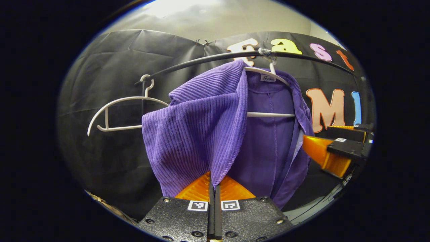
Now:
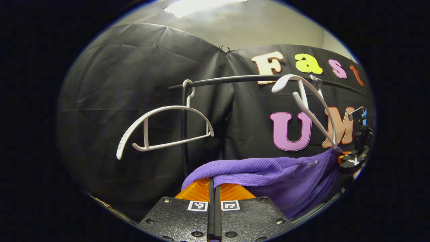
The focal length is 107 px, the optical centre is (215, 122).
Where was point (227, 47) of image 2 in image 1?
[205, 40]
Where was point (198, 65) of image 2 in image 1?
[171, 60]
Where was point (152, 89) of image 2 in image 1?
[127, 87]
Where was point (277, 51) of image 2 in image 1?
[251, 39]
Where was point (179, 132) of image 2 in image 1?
hidden
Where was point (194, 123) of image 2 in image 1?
hidden
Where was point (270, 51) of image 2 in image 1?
[245, 39]
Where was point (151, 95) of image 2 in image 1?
[126, 93]
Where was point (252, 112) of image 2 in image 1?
hidden
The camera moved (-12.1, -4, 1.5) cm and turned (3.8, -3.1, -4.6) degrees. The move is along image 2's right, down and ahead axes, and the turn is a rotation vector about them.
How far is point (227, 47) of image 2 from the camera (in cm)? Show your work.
Match in image 1: (205, 40)
Lens distortion: too large to triangulate
Depth ≈ 94.6 cm
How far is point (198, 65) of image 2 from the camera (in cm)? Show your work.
Match in image 1: (171, 60)
Lens distortion: too large to triangulate
Depth ≈ 61.8 cm
